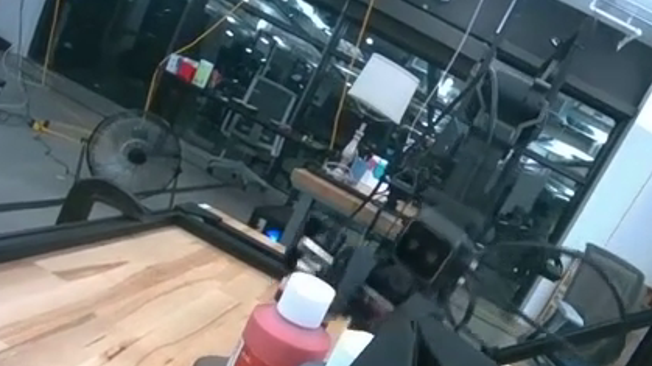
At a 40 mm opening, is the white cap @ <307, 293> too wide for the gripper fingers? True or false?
false
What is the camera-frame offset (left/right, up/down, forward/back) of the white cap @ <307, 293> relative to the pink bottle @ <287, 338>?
right by 9 mm / up by 23 mm / forward by 9 mm
